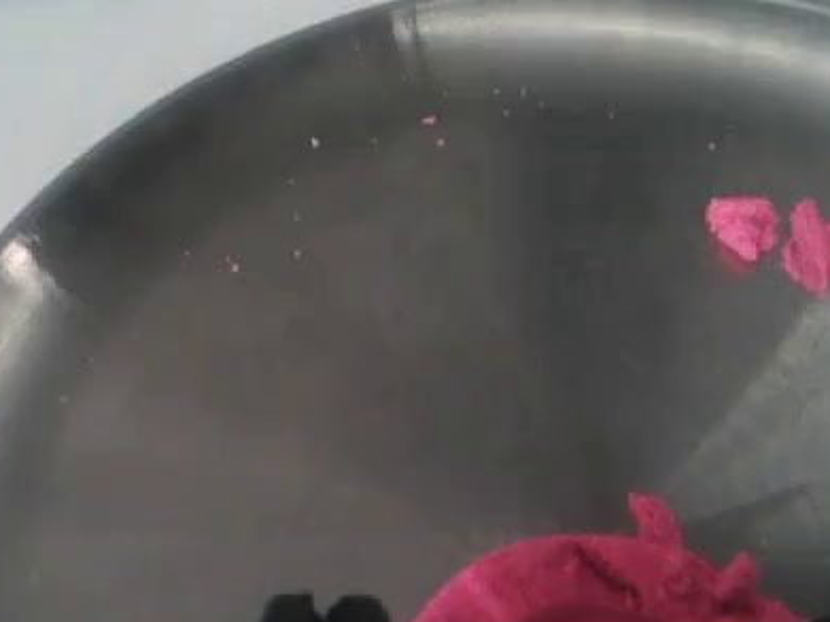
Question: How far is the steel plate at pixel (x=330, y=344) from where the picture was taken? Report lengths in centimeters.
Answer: 21.0

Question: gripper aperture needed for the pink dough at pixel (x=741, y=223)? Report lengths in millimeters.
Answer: 13

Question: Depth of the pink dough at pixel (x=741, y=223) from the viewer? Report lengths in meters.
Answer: 0.217

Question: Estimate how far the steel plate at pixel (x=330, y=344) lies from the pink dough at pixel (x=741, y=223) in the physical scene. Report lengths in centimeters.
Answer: 8.9

